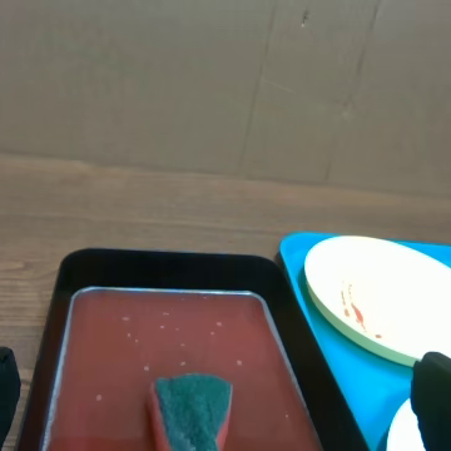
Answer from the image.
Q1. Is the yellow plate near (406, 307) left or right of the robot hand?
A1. right

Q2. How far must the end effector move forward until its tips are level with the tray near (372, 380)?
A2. about 16.5 centimetres

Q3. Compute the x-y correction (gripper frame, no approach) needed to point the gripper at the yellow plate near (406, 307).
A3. 19.2 centimetres right, then 18.0 centimetres down

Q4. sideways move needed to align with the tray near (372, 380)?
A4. 12.5 centimetres right

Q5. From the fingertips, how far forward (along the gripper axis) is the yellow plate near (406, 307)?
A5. about 26.0 centimetres

